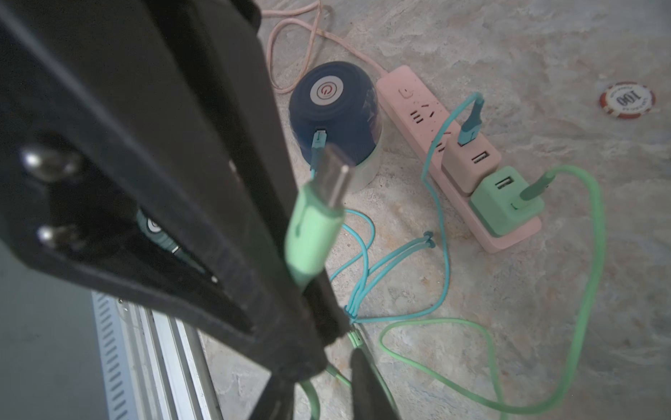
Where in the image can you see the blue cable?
(440, 217)

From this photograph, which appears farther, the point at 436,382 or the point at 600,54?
the point at 600,54

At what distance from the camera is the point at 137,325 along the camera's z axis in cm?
31.0

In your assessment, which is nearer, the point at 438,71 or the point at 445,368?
the point at 445,368

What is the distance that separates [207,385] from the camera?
26.9 centimetres

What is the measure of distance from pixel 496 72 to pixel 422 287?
0.867 ft

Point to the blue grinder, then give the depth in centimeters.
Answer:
(334, 113), 20.8 centimeters

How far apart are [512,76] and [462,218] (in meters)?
0.183

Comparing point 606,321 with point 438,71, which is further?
point 438,71

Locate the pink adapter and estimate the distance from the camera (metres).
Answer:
(468, 161), 0.209 metres

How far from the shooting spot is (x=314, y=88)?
222mm

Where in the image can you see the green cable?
(599, 255)

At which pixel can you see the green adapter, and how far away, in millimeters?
[499,213], 200 millimeters

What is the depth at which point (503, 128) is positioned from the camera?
0.293 metres

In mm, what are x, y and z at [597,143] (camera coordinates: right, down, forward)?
(264, -62, 265)

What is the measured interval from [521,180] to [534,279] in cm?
10.1

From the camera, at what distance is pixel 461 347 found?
0.229 metres

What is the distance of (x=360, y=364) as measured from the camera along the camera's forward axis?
8.1 cm

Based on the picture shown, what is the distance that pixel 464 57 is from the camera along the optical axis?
33.7 cm

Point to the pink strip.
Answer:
(409, 97)

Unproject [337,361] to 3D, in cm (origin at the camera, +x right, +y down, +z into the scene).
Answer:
(0.1, 14.8, 24.6)

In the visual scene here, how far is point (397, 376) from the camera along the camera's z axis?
0.231 metres

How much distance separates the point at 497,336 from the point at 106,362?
0.475 metres
